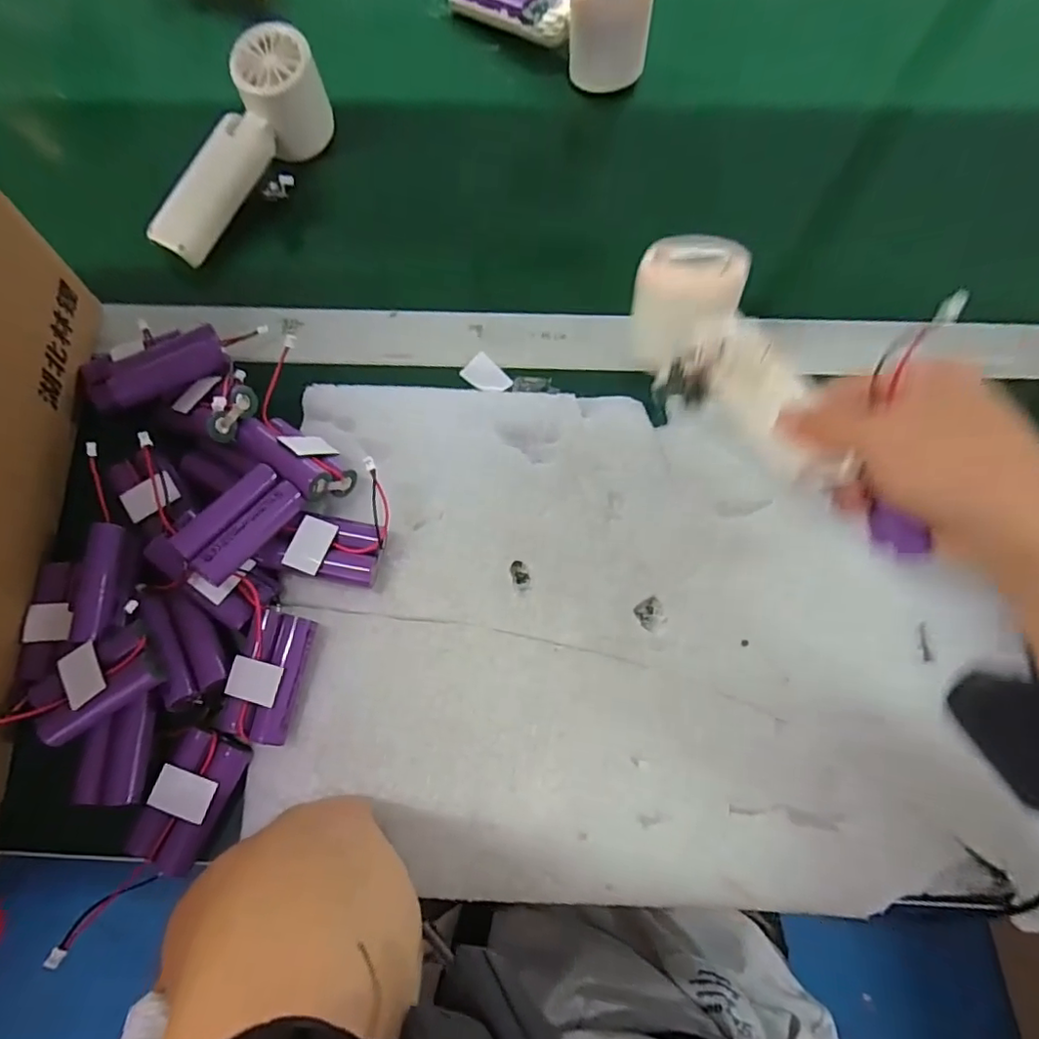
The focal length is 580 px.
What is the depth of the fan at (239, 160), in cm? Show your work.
Endpoints: (303, 34), (192, 268)
Physical size ≈ 17.6 cm
Size in pixels = √((303 − 192)² + (268 − 34)²) = 259 px
Distance from the camera = focal length × physical size ÷ size in pixels = 580 × 17.6 ÷ 259 = 39.4 cm
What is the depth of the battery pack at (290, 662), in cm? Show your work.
Endpoints: (287, 613), (248, 744)
Physical size ≈ 7.2 cm
Size in pixels = √((287 − 248)² + (744 − 613)²) = 137 px
Distance from the camera = focal length × physical size ÷ size in pixels = 580 × 7.2 ÷ 137 = 30.5 cm
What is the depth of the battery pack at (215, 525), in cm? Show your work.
Endpoints: (167, 576), (294, 485)
Physical size ≈ 8.2 cm
Size in pixels = √((294 − 167)² + (576 − 485)²) = 156 px
Distance from the camera = focal length × physical size ÷ size in pixels = 580 × 8.2 ÷ 156 = 30.5 cm
